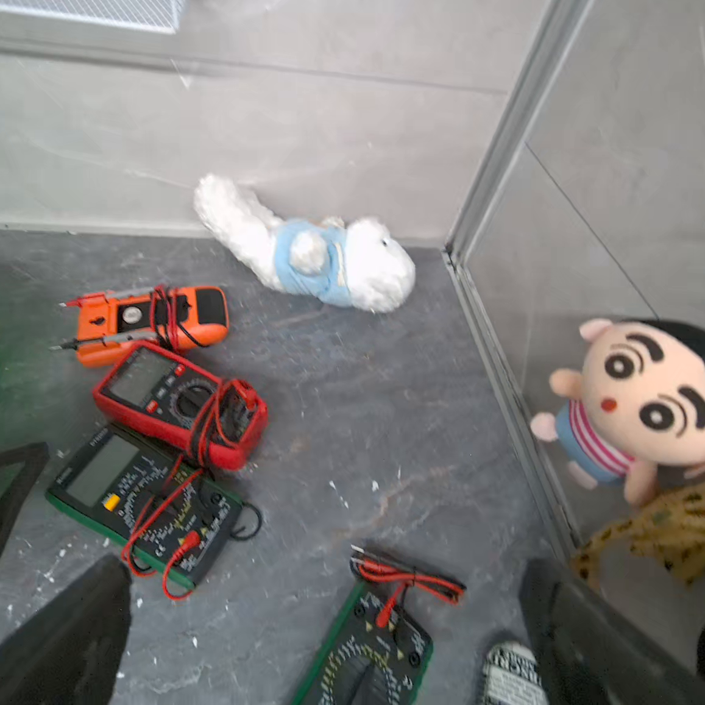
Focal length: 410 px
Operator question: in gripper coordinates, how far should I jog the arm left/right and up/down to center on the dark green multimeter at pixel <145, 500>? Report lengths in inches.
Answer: Left: 6.9 inches, down: 7.9 inches
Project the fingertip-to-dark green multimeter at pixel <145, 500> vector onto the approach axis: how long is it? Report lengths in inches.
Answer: 8.3 inches
